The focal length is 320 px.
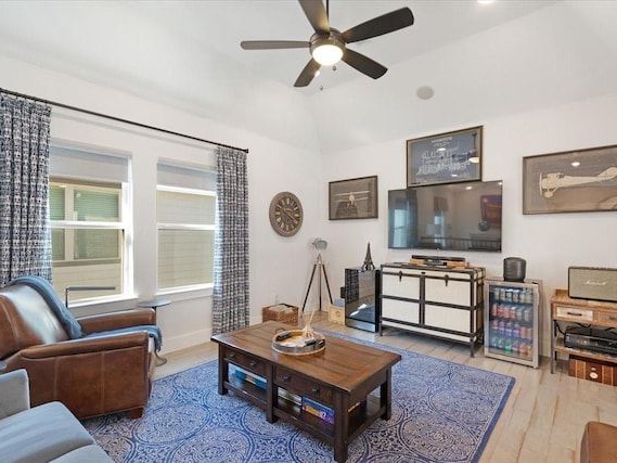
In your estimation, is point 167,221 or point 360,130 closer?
point 167,221

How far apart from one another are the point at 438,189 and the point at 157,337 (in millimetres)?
3582

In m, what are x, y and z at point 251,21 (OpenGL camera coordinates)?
(-0.52, 1.92, -2.92)

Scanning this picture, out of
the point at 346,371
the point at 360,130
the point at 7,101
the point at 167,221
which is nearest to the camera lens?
the point at 346,371

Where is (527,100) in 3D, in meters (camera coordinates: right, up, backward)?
(2.42, 1.45, -3.39)

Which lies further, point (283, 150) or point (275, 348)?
point (283, 150)

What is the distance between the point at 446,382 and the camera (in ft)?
9.19

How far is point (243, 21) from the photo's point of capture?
2.93 meters

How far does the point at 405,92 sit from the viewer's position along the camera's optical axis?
3.91 meters

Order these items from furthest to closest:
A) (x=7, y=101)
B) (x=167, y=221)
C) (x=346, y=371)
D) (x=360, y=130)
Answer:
1. (x=360, y=130)
2. (x=167, y=221)
3. (x=7, y=101)
4. (x=346, y=371)

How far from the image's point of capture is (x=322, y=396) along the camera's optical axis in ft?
6.41

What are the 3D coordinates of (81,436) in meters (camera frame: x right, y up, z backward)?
(-1.01, -0.92, -1.46)

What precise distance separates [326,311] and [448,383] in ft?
9.09

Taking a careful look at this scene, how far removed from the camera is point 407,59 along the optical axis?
11.6 feet

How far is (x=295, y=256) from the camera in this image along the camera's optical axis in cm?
513

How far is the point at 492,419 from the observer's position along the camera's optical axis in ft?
7.31

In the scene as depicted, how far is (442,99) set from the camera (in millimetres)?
3782

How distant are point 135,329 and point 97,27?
2620mm

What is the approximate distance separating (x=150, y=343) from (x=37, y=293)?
0.88 m

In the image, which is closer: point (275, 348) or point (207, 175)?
point (275, 348)

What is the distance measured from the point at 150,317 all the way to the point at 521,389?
11.0 ft

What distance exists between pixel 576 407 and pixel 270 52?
4.23m

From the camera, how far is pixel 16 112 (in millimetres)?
2649
